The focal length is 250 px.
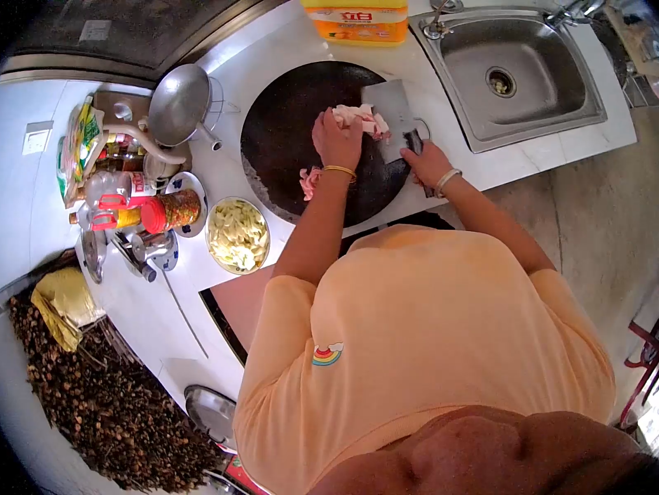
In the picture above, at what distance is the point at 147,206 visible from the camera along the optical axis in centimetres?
50.2

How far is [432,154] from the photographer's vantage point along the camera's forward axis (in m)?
0.41

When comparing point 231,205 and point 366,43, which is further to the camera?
point 231,205

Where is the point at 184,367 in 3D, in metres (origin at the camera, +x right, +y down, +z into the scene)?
(-0.682, 0.547, 0.932)

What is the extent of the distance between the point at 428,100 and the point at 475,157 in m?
0.16

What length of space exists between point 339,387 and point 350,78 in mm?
546

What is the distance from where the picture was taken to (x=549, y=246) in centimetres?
111.9

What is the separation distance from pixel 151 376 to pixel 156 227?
87.25 inches

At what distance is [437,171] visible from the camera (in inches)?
16.02

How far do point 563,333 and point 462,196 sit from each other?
28.4 cm

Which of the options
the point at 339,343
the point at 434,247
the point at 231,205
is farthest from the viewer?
the point at 231,205

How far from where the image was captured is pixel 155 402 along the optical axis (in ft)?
5.38

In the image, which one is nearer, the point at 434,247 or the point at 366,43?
the point at 434,247

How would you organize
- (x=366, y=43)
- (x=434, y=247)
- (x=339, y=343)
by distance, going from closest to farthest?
(x=339, y=343) → (x=434, y=247) → (x=366, y=43)

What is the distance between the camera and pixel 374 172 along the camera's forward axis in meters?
0.50

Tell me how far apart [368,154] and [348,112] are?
0.10 meters

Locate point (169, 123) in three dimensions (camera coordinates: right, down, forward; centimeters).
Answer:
(-41.9, -31.6, 49.9)

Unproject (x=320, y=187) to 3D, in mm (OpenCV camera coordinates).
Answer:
(-17, -103, 430)

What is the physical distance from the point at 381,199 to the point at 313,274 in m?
0.24

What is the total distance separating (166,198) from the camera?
0.54 metres

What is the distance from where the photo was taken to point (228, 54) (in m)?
0.49

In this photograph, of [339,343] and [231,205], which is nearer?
[339,343]

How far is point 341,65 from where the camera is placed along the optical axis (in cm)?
44.9
